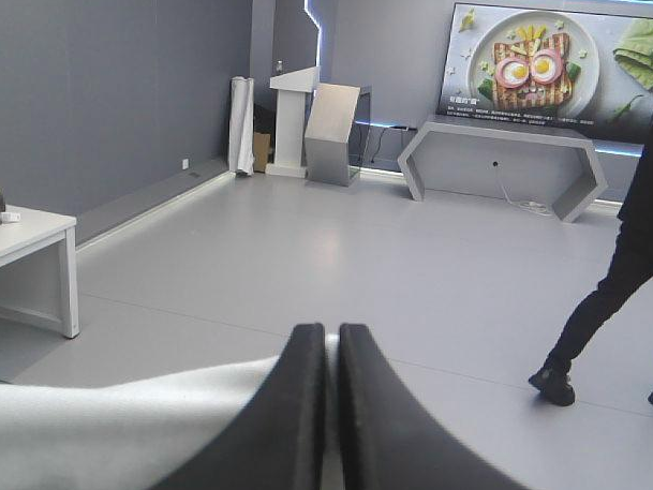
Range to the surface at 250,313 in m? Reply in plain English.

About 2.75 metres from the camera.

Need to know if the surface at 332,16 is further from the camera than the surface at 117,266. (Y/N)

Y

how far away is the surface at 21,138 from the camera in this shot
(in m) Reply in plain English.

It's 2.70 metres away.

Estimate the camera's range to the surface at 95,280. (in m) Reply in plain English.

It's 2.95 metres away.

